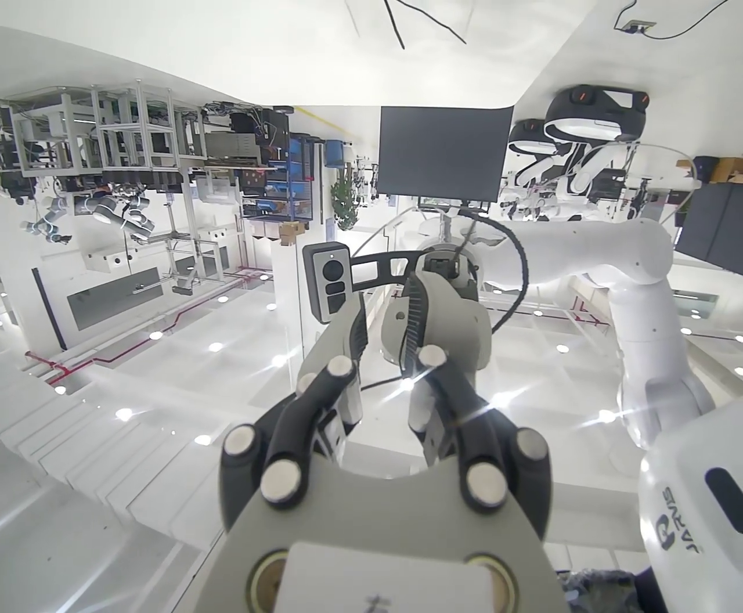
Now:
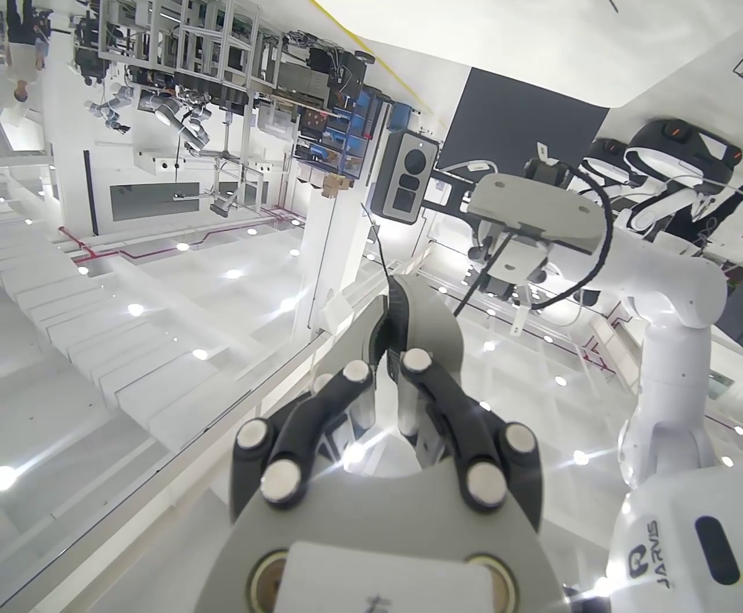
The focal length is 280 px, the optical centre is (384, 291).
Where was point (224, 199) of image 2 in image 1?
[185, 278]
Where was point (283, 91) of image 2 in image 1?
[215, 160]
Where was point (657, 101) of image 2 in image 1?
[557, 75]
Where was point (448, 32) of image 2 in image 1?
[338, 85]
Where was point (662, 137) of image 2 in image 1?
[572, 105]
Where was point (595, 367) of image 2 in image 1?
[589, 325]
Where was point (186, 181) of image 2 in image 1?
[142, 269]
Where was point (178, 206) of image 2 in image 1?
[141, 297]
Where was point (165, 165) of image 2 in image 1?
[117, 260]
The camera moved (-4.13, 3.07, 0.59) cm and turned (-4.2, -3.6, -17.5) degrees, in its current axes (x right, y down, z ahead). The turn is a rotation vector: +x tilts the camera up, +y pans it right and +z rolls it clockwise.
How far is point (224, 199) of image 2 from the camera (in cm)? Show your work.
Same point in image 1: (185, 278)
Lens distortion: too large to triangulate
Estimated depth ≈ 499.6 cm
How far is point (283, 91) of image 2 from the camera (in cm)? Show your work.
Same point in image 1: (215, 160)
Lens distortion: too large to triangulate
Estimated depth ≈ 364.4 cm
